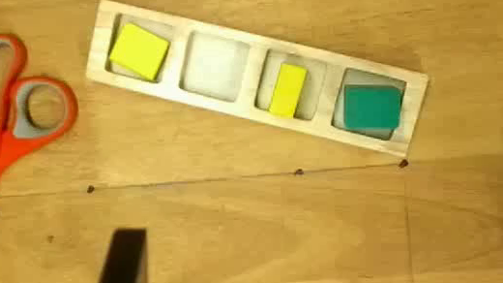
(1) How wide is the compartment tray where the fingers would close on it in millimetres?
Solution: approx. 54 mm
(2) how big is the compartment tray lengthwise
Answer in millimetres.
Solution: approx. 219 mm
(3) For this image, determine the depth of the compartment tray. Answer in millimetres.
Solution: approx. 464 mm
